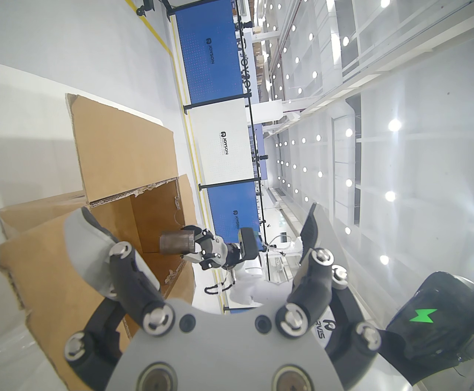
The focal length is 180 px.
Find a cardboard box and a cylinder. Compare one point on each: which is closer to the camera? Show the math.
Cardboard box: at (119, 173), depth ≈ 24.0 cm
Cylinder: at (173, 242), depth ≈ 35.0 cm
Compare the depths: 24.0 < 35.0
Answer: cardboard box
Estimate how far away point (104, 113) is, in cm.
20.9
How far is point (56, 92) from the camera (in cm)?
31.3
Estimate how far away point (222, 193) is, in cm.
335.7
